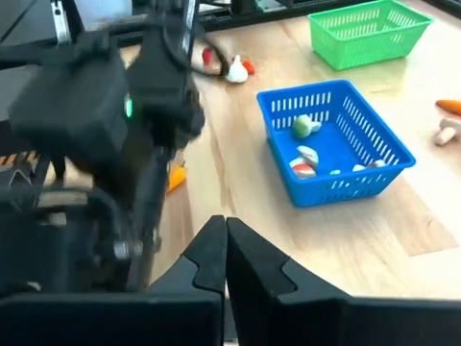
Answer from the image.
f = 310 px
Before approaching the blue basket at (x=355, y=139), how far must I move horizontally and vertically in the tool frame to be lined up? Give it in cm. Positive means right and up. 17.1, -3.2
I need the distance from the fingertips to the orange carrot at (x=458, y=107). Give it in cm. 43.7
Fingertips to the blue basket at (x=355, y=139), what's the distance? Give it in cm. 30.9
